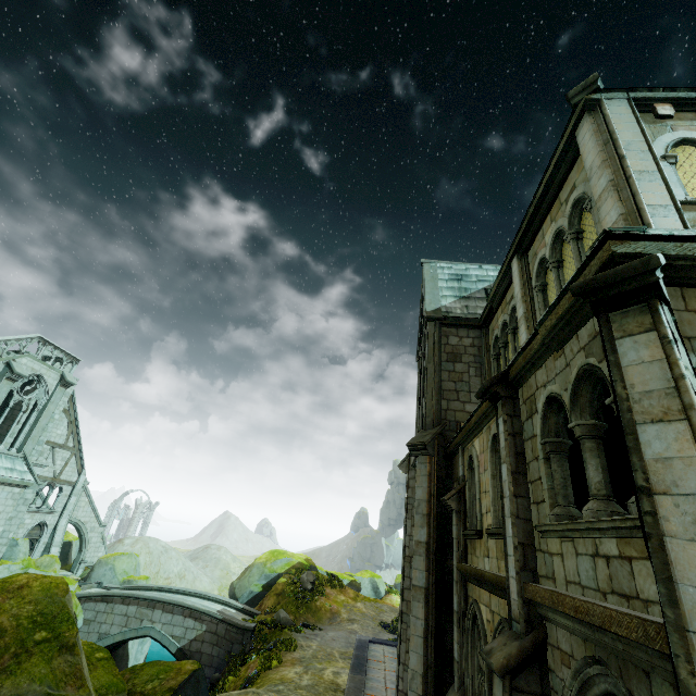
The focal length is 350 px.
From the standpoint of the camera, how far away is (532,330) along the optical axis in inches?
377

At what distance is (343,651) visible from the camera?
18219 mm

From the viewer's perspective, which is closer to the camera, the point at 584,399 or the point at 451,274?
the point at 584,399

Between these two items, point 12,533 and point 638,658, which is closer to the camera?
point 638,658

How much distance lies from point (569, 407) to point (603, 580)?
2000mm

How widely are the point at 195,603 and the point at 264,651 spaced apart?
590 cm

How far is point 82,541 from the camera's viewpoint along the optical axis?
29453 mm

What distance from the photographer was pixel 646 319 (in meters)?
3.35

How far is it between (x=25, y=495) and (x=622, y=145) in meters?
29.9

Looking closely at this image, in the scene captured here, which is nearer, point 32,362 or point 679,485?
point 679,485

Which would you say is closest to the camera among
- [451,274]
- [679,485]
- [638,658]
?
[679,485]

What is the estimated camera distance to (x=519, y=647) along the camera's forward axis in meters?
4.80

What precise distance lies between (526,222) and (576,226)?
206cm

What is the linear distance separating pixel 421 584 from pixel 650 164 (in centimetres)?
1176

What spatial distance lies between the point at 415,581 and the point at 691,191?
18841 millimetres

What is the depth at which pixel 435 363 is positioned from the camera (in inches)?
564

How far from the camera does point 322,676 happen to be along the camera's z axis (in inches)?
582

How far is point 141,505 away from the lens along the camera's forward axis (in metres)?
78.6

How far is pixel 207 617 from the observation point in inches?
798

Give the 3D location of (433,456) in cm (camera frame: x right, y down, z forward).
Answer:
(301, 382, 1229)

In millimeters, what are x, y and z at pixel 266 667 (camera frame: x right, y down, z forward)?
(-3627, 14288, 15578)

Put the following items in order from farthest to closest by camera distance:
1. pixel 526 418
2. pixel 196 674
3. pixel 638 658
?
pixel 196 674, pixel 526 418, pixel 638 658

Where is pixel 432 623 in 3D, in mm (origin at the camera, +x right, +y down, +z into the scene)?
(2441, 7984, 10078)
